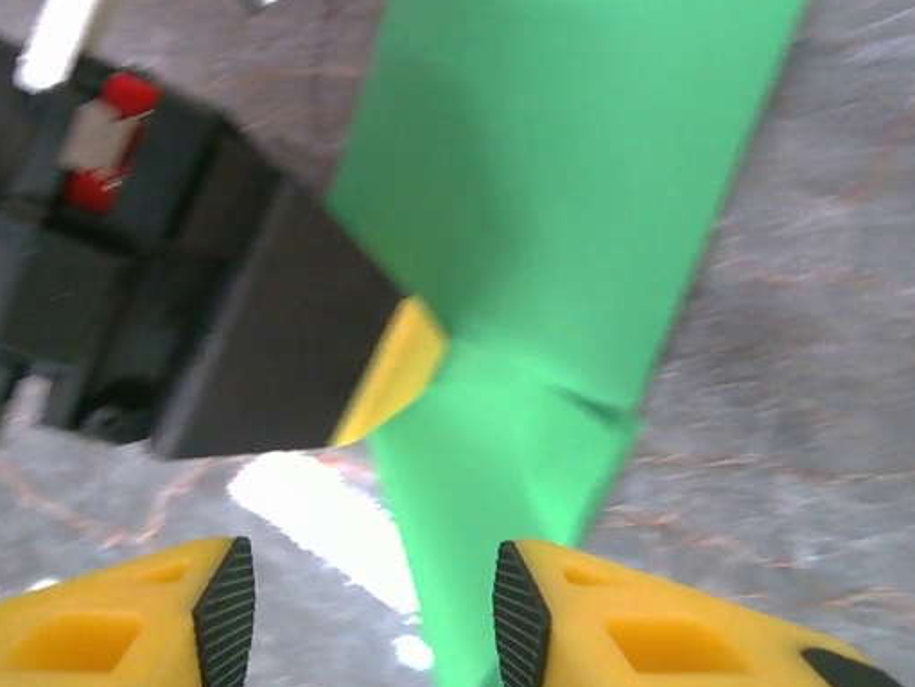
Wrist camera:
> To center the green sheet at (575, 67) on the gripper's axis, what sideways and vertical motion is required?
Right: 0.048 metres; up: 0.050 metres
